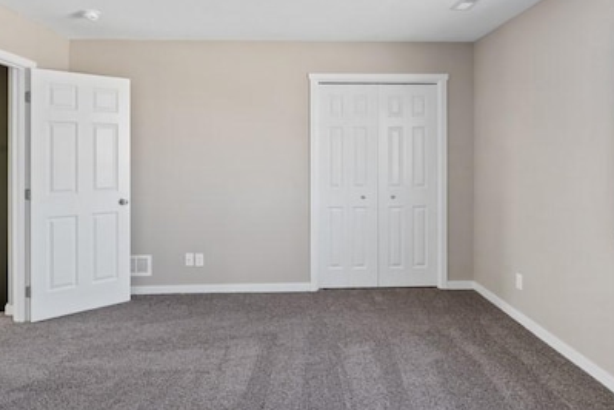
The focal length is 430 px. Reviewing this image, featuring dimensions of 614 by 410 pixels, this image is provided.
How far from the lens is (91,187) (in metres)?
3.71

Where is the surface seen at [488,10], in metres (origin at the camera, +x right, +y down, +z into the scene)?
(1.38, -1.48, 3.18)

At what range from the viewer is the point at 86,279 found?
376 centimetres

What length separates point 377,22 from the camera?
3.48 m

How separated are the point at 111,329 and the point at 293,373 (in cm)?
155

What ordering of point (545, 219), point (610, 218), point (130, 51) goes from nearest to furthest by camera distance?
point (610, 218) → point (545, 219) → point (130, 51)

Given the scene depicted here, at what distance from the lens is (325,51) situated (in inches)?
161

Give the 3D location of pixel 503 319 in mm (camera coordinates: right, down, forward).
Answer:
(1566, 893, 3588)

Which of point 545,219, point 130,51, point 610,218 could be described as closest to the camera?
point 610,218

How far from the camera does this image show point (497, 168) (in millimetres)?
3812

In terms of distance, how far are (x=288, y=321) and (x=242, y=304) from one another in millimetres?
577

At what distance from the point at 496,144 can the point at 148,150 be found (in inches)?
126

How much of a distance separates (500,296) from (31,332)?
3763 millimetres

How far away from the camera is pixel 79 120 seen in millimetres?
3580

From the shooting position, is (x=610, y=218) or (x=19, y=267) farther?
(x=19, y=267)

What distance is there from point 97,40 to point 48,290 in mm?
2267

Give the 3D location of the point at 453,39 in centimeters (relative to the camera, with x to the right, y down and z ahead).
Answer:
(140, -159, 404)

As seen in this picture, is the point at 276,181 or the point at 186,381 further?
the point at 276,181

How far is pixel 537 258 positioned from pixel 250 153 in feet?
8.43

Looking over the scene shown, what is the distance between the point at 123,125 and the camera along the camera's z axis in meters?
3.84

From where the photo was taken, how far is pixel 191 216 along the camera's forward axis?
4185mm

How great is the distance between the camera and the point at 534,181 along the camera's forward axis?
3.25 metres
